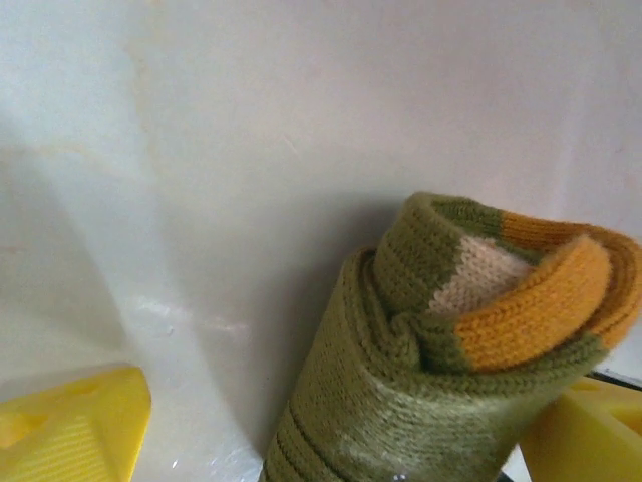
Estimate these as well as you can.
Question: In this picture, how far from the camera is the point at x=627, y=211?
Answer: around 155 mm

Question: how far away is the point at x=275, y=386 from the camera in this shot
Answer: around 114 mm

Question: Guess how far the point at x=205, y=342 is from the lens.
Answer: around 99 mm

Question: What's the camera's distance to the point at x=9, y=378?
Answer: around 83 mm

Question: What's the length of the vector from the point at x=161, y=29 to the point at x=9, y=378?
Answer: around 78 mm

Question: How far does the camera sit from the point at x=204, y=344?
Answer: around 99 mm

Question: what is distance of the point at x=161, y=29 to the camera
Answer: around 71 mm

